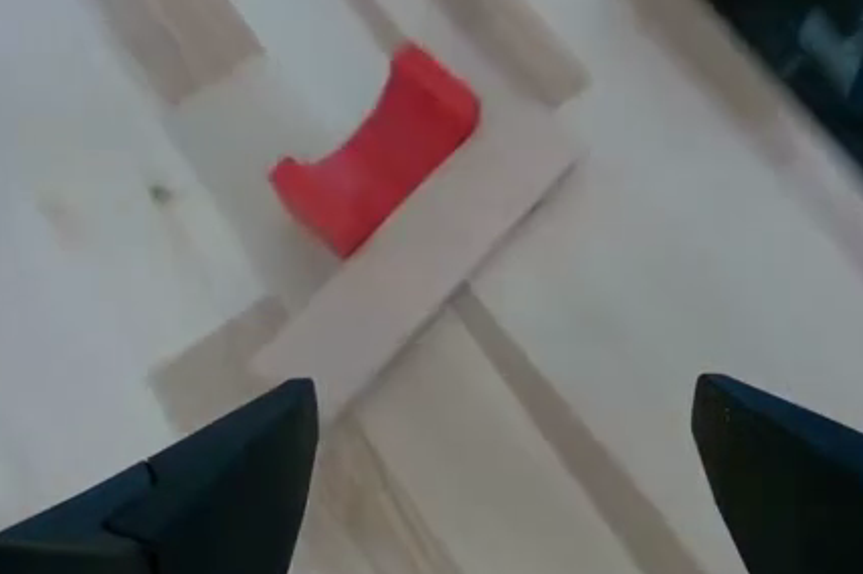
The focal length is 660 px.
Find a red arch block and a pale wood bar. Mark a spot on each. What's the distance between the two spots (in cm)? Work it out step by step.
Red arch block: at (378, 152), depth ≈ 20.6 cm
Pale wood bar: at (421, 255), depth ≈ 21.5 cm
Gap across the image ≈ 3.4 cm
Depth gap = 21.5 - 20.6 = 0.9 cm
Total distance = sqrt(gap across the image^2 + depth gap^2) = sqrt(3.4^2 + 0.9^2) = 3.5 cm
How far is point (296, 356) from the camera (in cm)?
20.6
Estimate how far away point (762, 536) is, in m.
0.087
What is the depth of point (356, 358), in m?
0.206
